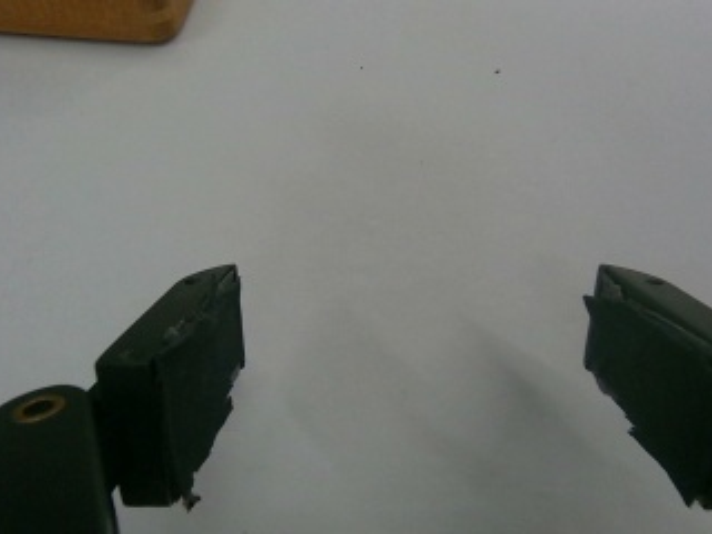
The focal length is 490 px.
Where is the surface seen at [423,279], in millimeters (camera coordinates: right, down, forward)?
(19, 3, 134)

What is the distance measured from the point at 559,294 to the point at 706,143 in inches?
3.41

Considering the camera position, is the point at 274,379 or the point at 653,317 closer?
the point at 653,317

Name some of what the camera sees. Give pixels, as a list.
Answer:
- board (70, 16)

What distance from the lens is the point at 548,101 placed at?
0.551 feet

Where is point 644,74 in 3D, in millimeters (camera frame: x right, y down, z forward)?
(108, -72, 177)

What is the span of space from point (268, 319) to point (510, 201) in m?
0.081

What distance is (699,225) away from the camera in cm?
14.6

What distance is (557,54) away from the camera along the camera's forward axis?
180 millimetres

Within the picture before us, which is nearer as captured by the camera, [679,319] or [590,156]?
[679,319]

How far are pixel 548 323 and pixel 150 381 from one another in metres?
0.102

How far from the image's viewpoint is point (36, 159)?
5.95 inches

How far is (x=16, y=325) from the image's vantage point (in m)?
0.126

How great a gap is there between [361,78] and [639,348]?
131 mm

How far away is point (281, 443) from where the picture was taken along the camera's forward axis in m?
0.113

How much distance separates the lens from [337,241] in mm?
139

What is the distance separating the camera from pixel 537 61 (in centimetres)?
17.8

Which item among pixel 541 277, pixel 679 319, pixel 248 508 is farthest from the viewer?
pixel 541 277
